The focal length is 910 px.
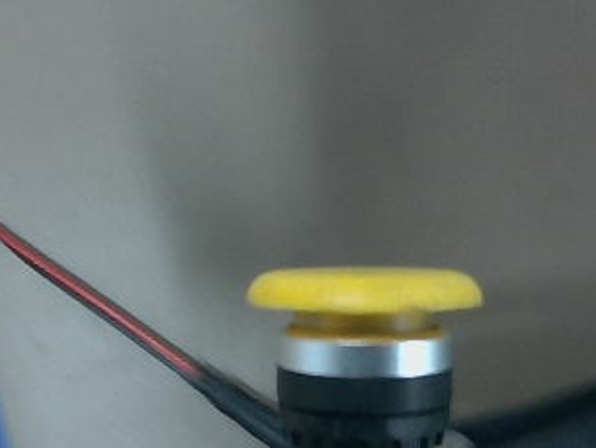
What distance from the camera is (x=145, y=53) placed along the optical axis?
0.922 feet

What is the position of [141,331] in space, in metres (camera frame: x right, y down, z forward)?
(-0.049, 0.034, 0.284)

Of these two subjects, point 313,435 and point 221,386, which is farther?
point 221,386

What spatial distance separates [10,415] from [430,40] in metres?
0.177

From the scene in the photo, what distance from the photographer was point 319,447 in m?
0.142

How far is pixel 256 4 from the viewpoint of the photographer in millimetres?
283

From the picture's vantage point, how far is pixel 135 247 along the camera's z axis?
28.4cm

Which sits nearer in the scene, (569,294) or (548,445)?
(548,445)

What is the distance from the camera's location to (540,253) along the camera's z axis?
0.966 ft

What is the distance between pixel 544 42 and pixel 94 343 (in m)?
0.171

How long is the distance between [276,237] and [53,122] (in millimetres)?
77

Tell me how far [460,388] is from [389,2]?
0.125 m

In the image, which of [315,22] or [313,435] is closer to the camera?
[313,435]

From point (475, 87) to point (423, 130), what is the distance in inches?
0.85

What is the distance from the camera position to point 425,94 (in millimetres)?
289

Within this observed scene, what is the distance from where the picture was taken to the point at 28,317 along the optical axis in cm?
28.2

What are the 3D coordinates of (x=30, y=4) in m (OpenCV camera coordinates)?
(-0.081, -0.066, 0.278)

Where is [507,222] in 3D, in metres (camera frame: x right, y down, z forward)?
(0.067, -0.001, 0.293)

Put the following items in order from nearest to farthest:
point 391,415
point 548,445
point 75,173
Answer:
point 391,415 → point 548,445 → point 75,173

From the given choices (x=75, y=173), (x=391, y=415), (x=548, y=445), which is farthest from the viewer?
(x=75, y=173)

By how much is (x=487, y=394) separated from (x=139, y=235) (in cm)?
12.4

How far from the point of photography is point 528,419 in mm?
244

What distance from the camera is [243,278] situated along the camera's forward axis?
28.7cm
